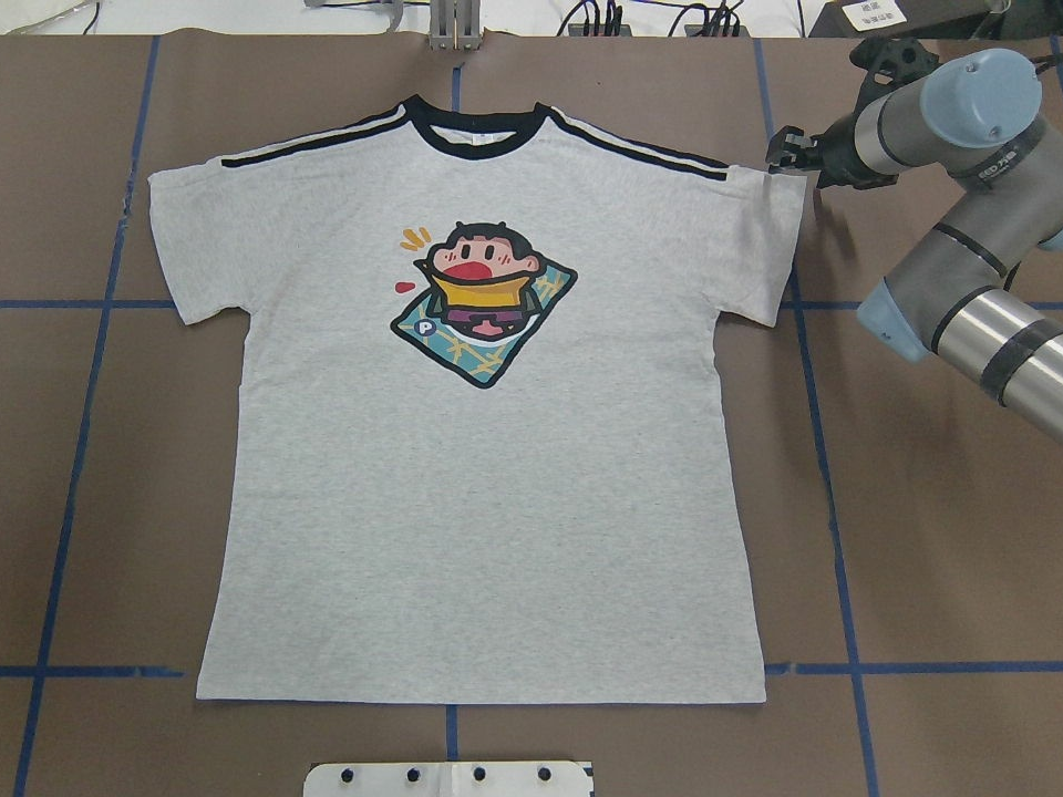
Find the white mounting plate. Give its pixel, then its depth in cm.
(385, 778), 70.8 cm
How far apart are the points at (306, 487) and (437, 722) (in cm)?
27.0
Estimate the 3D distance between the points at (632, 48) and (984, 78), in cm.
51.3
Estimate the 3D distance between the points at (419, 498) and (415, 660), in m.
0.16
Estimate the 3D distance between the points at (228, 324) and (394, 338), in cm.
19.4
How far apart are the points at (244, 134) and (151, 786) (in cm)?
74.2
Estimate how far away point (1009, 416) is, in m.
0.86
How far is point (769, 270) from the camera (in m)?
0.91
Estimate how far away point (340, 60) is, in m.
1.03
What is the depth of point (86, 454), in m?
0.83
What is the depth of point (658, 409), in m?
0.86
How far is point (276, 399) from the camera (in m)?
0.85
